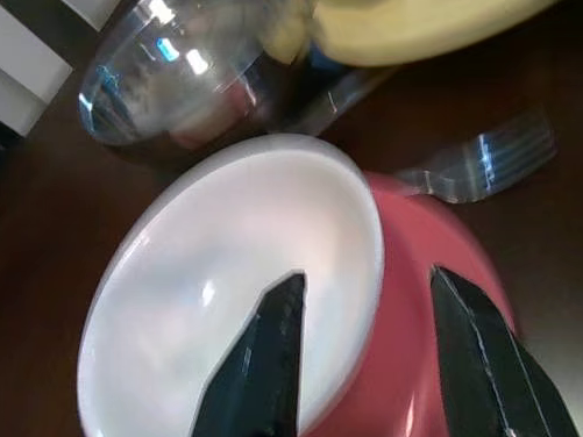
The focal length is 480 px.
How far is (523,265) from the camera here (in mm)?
183

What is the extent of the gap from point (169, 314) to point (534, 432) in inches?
7.76

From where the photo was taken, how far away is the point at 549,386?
0.069 m

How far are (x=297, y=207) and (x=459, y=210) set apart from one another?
0.073m

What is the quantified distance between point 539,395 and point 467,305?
19 millimetres

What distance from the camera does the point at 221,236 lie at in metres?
0.241

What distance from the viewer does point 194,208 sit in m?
0.238

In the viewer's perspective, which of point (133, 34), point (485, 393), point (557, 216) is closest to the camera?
point (485, 393)

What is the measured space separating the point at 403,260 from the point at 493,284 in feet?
0.125

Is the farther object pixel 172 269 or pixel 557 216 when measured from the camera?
pixel 172 269

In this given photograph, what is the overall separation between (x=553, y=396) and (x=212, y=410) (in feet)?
0.165

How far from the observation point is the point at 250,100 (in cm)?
26.1

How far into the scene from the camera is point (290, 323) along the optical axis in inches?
3.35

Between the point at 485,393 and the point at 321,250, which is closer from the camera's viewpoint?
the point at 485,393

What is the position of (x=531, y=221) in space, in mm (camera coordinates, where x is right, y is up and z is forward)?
(99, -1, 190)

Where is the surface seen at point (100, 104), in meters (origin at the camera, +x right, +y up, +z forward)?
(-0.128, 0.077, 0.328)

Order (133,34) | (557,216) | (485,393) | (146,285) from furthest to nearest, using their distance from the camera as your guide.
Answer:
(133,34), (146,285), (557,216), (485,393)

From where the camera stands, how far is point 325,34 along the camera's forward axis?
285mm

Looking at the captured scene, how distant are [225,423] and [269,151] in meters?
0.162

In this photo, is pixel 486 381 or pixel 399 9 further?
pixel 399 9

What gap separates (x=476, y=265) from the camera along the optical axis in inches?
6.82

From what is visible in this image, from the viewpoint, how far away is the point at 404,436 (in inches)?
6.39

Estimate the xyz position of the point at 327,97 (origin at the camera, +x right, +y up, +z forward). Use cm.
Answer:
(2.3, 7.7, 30.2)
